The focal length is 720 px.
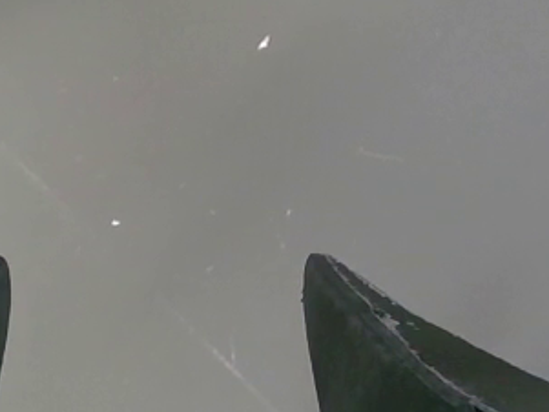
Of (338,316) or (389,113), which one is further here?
(389,113)

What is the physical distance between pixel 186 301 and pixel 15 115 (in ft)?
0.384

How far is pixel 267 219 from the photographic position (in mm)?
336

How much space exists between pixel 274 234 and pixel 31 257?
0.372 ft

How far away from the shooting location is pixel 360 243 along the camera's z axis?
34.3 centimetres

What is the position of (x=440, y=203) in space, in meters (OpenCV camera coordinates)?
(0.076, -0.002, 0.346)

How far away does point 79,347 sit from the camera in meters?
0.329

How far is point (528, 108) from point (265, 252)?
5.47 inches

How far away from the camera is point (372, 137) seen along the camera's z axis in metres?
0.339

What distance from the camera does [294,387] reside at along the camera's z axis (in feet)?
1.136

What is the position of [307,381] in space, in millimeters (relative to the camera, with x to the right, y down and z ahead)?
(14, 83, 347)

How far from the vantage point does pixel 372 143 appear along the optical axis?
13.34 inches

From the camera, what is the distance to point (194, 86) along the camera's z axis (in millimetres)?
324

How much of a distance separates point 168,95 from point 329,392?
0.216m

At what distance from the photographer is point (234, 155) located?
33.0cm

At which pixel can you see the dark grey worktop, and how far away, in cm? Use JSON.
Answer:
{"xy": [135, 2], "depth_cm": 31.6}

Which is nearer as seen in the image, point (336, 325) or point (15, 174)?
point (336, 325)
